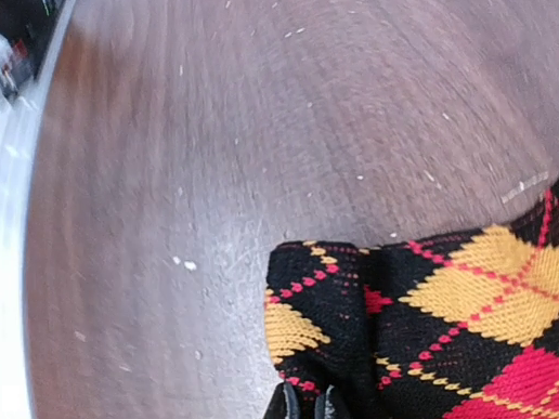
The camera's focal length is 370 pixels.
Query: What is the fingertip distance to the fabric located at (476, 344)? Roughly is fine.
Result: Distance from the claw tips to the fabric located at (476, 344) is estimated at 5 centimetres.
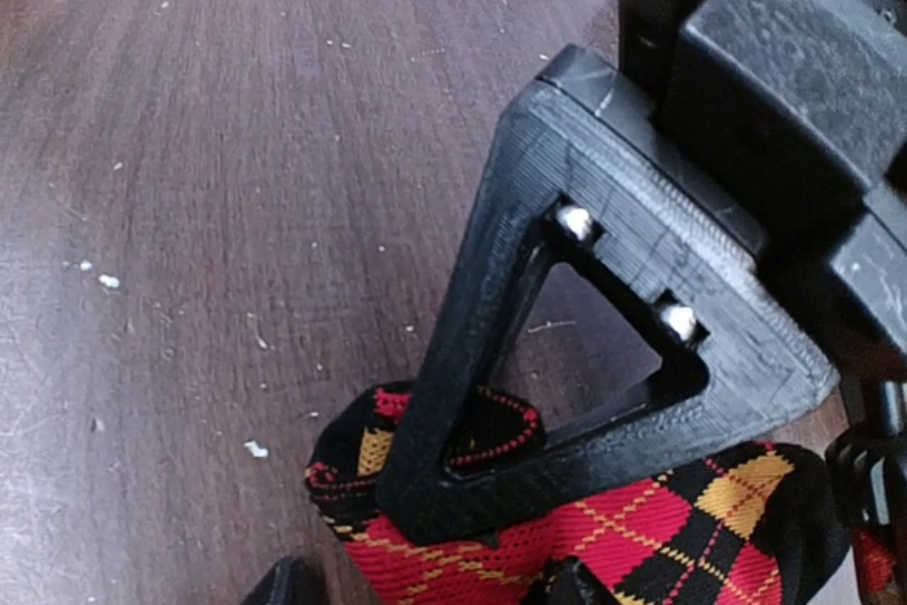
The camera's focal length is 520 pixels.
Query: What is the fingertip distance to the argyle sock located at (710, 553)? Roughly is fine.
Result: Distance from the claw tips to the argyle sock located at (710, 553) is estimated at 9 centimetres.
